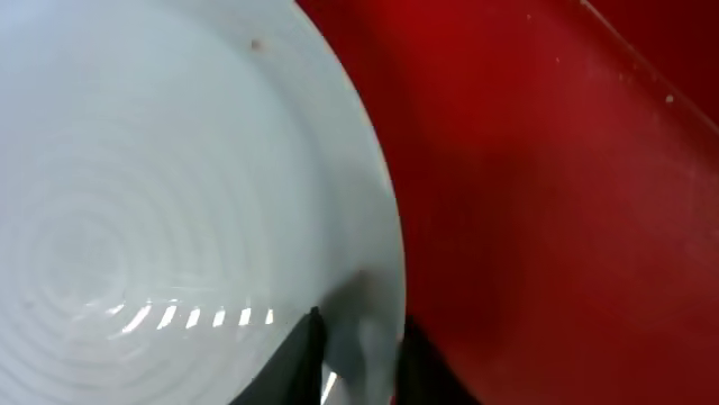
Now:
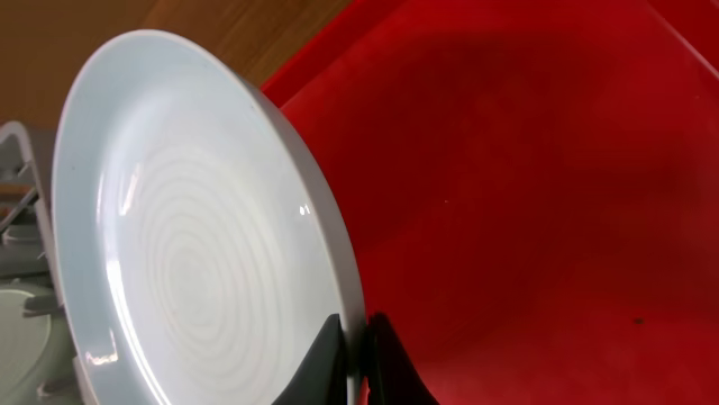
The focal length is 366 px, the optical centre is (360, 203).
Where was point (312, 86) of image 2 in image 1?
out of view
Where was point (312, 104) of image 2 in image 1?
out of view
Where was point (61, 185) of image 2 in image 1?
out of view
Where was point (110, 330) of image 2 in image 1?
out of view
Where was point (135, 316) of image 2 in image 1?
out of view
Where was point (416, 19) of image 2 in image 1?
out of view
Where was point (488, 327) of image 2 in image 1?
out of view
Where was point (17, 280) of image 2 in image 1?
out of view
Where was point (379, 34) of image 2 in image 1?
out of view
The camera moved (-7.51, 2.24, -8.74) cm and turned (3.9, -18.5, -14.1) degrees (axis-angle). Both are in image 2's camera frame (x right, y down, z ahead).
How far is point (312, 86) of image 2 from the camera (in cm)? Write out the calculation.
Same point in image 1: out of view, so can't triangulate
Depth by eye ≈ 24.9 cm
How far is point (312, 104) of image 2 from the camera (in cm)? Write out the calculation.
Same point in image 1: out of view, so can't triangulate
Depth by eye ≈ 24.8 cm
